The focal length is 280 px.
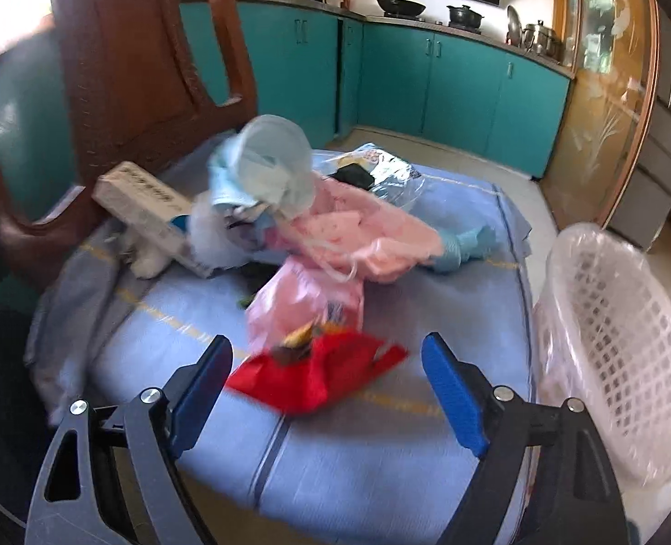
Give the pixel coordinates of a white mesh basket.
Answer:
[615, 332]

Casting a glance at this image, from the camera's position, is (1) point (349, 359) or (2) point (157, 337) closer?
(1) point (349, 359)

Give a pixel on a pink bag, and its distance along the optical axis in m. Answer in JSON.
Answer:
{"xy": [305, 305], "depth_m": 0.144}

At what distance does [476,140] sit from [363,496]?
178.5 cm

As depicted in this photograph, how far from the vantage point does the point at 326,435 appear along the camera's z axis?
146 mm

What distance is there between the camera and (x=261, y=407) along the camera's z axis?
157 mm

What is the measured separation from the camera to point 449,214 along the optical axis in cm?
30.0

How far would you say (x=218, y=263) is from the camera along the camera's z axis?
0.20 meters

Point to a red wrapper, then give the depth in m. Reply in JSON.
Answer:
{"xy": [318, 373], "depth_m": 0.127}

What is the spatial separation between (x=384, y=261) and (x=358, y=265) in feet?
0.05

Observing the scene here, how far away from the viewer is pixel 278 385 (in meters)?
0.13

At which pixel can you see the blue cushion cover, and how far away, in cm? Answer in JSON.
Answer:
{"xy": [378, 447], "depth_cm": 14.1}

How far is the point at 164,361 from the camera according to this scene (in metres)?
0.17

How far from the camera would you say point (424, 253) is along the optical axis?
0.594ft

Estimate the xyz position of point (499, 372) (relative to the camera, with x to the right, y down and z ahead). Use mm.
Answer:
(117, 72, 168)

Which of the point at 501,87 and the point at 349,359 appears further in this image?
the point at 501,87

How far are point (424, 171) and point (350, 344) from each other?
329mm

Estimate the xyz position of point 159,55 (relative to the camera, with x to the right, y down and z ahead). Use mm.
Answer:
(-197, -242, 196)

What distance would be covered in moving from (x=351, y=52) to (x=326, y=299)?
5.144 feet

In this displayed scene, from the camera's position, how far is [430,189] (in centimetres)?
33.9

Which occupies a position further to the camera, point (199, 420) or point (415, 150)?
point (415, 150)
